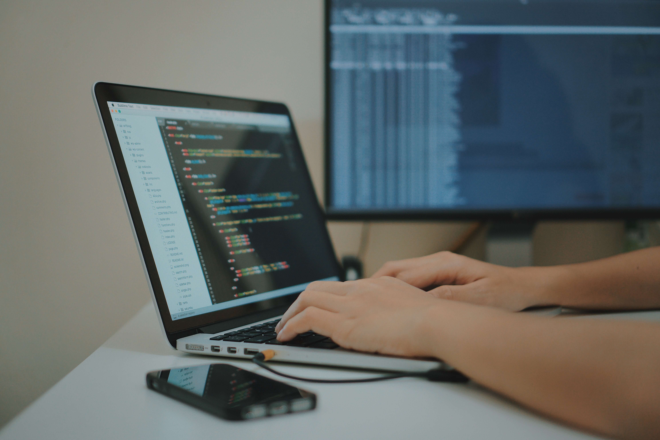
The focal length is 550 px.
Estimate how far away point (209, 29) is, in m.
0.742
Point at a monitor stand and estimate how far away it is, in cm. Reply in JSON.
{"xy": [510, 244], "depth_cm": 72.6}
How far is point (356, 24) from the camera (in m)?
0.693
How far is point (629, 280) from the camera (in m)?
0.510
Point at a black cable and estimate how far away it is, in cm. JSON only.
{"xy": [428, 374], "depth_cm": 34.7}
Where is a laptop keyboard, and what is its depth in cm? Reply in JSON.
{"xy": [271, 335], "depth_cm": 41.2}
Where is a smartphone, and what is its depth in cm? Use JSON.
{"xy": [229, 391], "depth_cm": 31.8}
